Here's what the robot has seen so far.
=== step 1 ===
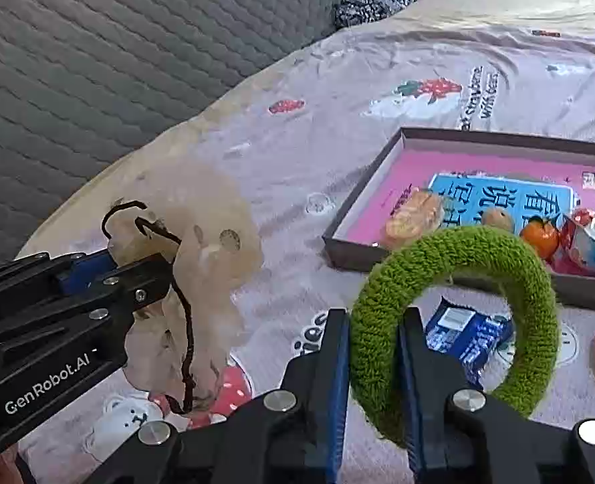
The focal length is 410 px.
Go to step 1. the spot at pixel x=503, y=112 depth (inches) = 21.2
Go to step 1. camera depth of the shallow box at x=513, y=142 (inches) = 17.6
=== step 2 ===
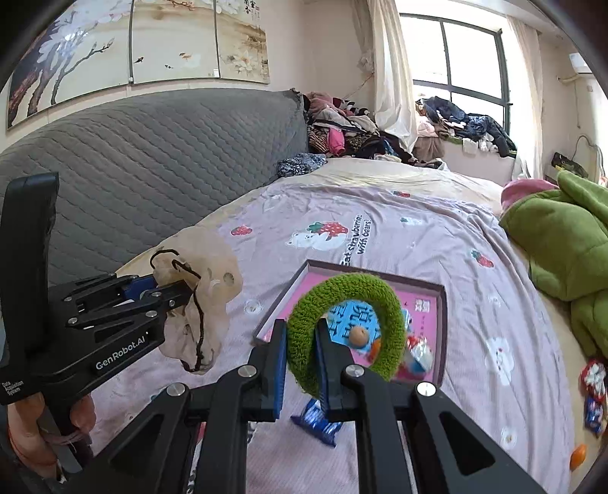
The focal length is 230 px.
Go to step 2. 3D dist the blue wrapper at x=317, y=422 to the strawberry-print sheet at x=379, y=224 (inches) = 22.5
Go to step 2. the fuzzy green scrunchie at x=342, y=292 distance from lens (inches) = 4.7
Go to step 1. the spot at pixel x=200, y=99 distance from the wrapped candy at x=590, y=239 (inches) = 34.7
